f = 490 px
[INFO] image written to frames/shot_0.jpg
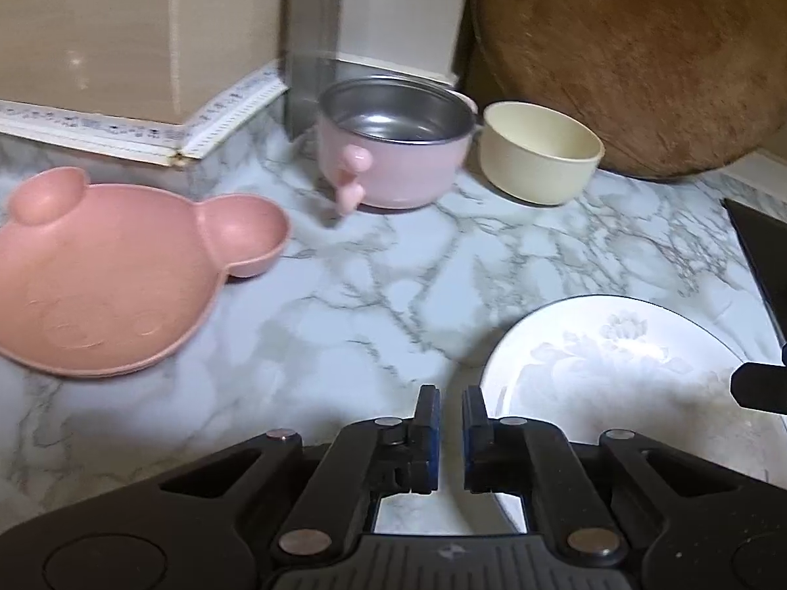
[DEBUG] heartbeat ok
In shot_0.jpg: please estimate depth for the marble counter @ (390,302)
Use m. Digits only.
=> 0.313
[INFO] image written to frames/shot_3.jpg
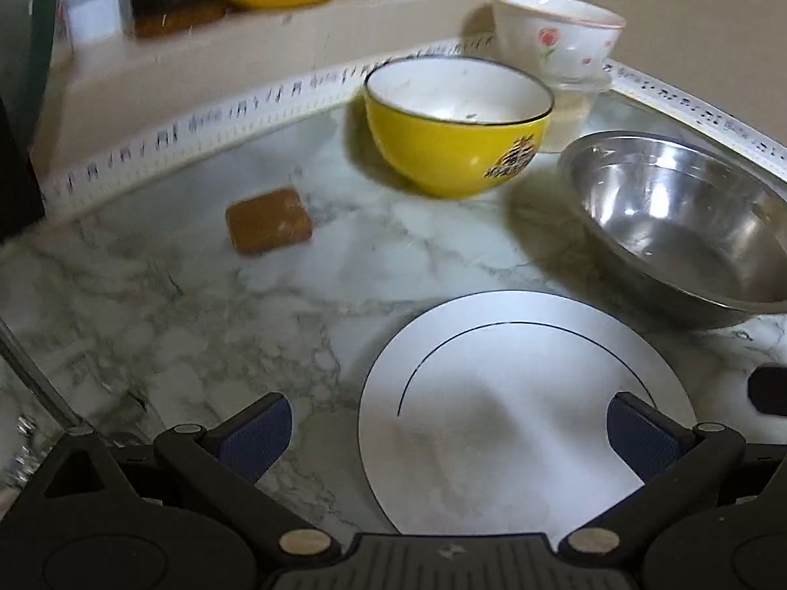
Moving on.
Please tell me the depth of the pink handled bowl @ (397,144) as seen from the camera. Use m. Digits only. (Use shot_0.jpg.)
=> 0.321
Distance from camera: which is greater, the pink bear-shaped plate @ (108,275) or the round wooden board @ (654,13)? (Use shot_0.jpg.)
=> round wooden board
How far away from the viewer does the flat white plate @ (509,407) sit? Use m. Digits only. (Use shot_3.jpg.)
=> 0.220
